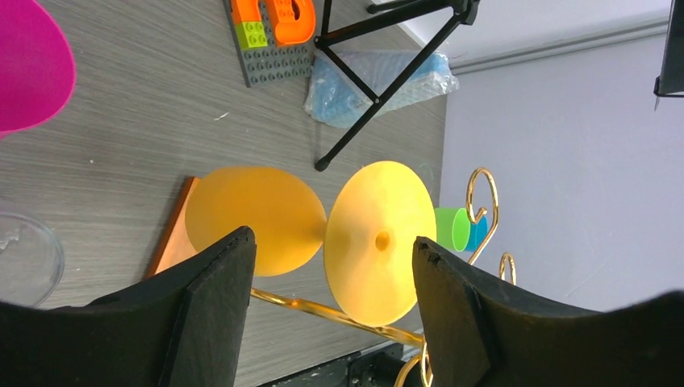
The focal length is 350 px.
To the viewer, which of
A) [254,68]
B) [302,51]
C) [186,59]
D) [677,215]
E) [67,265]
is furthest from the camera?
[677,215]

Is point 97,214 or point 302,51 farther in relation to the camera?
point 302,51

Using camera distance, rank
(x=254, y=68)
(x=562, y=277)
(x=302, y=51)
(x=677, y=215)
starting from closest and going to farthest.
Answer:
(x=254, y=68), (x=302, y=51), (x=677, y=215), (x=562, y=277)

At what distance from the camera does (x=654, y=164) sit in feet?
2.373

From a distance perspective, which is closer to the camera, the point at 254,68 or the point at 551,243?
the point at 254,68

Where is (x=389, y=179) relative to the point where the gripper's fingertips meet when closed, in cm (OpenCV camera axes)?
(2.5, -2.5, 1.3)

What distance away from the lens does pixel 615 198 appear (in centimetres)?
75.8

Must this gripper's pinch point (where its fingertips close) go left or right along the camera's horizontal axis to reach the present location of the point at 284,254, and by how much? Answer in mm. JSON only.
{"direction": "left", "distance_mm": 34}

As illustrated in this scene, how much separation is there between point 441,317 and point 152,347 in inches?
2.88

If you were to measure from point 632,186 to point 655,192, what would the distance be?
0.124 ft

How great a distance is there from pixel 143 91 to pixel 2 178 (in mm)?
152

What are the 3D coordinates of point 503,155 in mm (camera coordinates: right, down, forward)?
(427, -104, 916)

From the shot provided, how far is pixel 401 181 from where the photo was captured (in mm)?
166

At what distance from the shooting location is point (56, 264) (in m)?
0.328

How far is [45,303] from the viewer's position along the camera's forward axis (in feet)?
1.060

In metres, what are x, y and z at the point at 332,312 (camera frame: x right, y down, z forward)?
(-0.007, 0.090, 0.264)

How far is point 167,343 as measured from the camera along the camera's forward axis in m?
0.072

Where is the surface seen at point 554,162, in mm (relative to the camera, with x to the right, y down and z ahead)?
(516, -78, 841)

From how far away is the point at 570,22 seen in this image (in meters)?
0.770

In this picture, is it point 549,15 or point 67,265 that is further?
point 549,15

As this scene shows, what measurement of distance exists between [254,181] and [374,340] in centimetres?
61.4

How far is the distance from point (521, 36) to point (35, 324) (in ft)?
3.315

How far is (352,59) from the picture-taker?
1.752 feet

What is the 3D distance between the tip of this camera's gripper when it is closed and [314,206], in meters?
0.082

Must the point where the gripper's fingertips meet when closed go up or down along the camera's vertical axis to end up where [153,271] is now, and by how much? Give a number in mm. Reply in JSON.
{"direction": "down", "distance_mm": 67}

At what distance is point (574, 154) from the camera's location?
81.6 cm

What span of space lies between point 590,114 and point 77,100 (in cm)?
96.5
